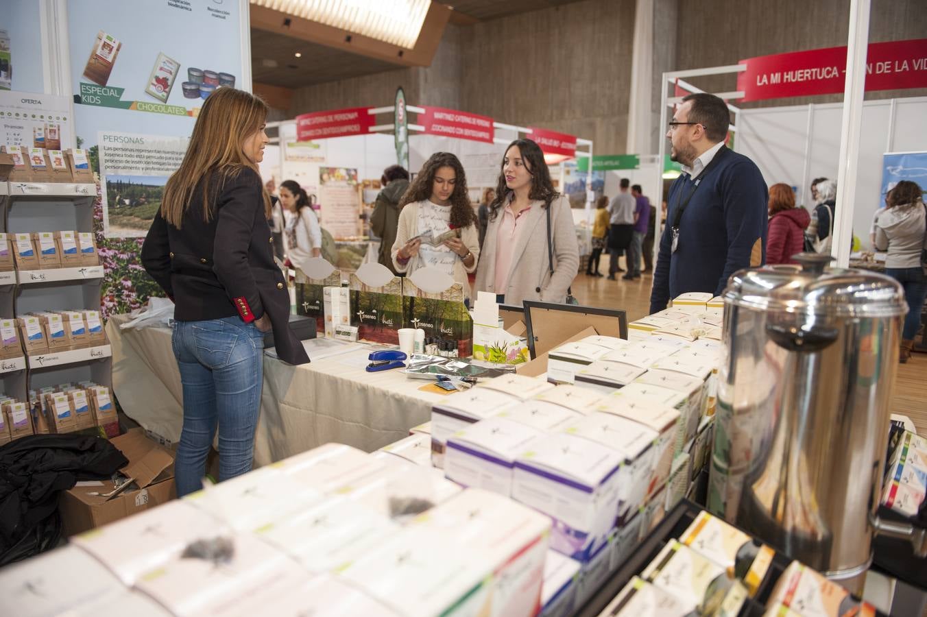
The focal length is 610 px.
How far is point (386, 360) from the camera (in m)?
2.197
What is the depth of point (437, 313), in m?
2.314
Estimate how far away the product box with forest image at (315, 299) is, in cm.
276.8
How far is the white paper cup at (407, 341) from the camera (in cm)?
233.4
